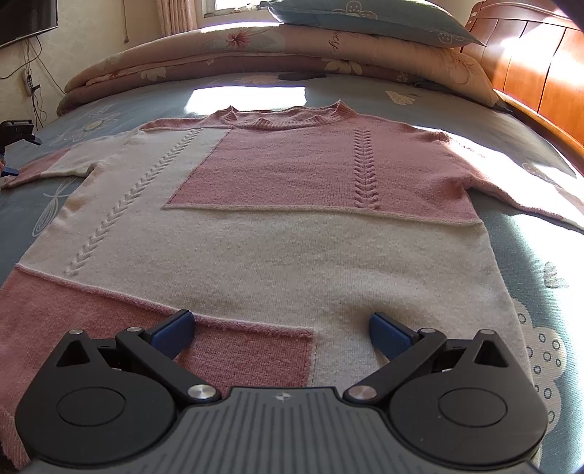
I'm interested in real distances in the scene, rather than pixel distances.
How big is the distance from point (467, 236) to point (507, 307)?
71 millimetres

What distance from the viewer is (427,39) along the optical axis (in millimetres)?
585

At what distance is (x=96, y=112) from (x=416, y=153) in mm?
879

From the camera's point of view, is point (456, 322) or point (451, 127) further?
point (451, 127)

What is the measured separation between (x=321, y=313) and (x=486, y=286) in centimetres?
12.4

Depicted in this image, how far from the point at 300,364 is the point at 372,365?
1.46 inches

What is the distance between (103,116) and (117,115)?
0.280 ft

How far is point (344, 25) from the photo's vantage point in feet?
2.048

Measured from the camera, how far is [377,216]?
20.2cm

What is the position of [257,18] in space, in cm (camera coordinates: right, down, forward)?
(-21.6, -204.5, 173.6)

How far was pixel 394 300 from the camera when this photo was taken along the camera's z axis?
0.151 meters

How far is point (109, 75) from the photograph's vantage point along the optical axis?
85.0 cm

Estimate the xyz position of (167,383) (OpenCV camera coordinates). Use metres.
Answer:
(-0.029, 0.034, 0.059)

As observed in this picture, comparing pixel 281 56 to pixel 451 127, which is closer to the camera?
pixel 451 127

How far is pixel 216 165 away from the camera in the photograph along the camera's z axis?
27.8 centimetres

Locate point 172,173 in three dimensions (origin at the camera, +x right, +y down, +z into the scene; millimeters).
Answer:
(-122, -86, 274)

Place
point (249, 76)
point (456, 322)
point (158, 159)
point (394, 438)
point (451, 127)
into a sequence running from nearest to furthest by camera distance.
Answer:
point (394, 438)
point (456, 322)
point (158, 159)
point (451, 127)
point (249, 76)

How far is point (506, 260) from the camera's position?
170mm

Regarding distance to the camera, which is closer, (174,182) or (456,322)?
(456,322)

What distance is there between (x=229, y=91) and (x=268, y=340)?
603mm

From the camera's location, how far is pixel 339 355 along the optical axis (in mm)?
130

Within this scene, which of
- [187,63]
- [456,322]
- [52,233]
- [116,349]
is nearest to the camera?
[116,349]

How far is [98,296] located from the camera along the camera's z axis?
0.157 metres
